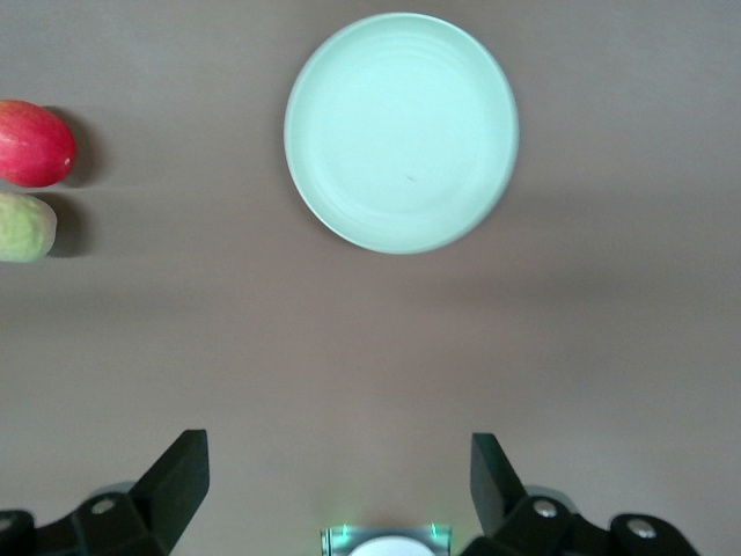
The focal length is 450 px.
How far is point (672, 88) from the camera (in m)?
0.45
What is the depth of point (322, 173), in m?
0.46
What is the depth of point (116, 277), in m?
0.51
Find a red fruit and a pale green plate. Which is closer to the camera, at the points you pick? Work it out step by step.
Red fruit: pixel (37, 144), depth ≈ 40.1 cm
Pale green plate: pixel (400, 138), depth ≈ 45.9 cm
Depths: 40.1 < 45.9
Closer: red fruit
